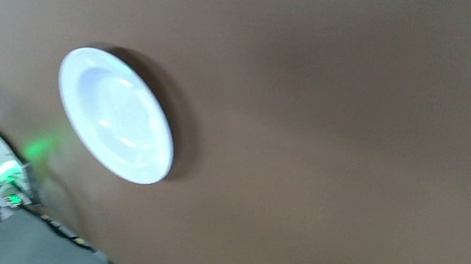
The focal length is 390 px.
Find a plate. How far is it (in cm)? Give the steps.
Location: (113, 110)
Endpoints: (73, 51), (159, 180)
Size in pixels = √((159 - 73)² + (180 - 51)²) = 155 px
True size ≈ 21.8 cm
Depth = focal length · true size / size in pixels = 390 · 21.8 / 155 = 54.9 cm
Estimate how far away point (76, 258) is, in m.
1.078
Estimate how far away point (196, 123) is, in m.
0.517
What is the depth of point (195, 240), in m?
0.663
